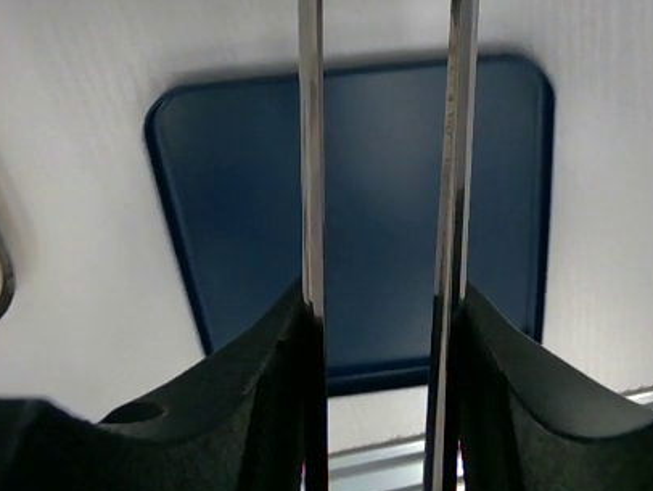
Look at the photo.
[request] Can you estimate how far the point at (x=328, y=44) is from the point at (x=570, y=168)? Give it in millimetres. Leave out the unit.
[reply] 133
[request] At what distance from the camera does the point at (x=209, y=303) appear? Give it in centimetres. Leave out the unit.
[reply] 34.2
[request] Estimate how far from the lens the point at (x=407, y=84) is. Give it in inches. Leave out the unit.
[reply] 11.0
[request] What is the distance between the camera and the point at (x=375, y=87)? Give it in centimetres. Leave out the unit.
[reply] 28.2
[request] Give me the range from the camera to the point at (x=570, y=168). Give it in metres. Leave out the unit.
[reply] 0.302
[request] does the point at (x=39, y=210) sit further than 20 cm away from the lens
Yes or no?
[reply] Yes
